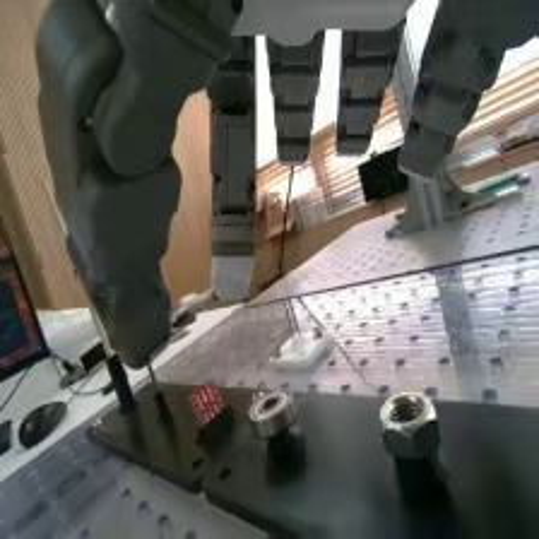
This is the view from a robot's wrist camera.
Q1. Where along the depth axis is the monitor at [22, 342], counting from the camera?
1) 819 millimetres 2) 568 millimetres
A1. 1

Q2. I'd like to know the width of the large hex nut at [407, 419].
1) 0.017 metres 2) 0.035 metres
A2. 1

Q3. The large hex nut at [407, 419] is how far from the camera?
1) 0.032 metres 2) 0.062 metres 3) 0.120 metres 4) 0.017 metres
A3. 3

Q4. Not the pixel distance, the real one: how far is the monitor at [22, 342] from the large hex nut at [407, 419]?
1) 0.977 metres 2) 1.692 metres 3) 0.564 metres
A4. 1

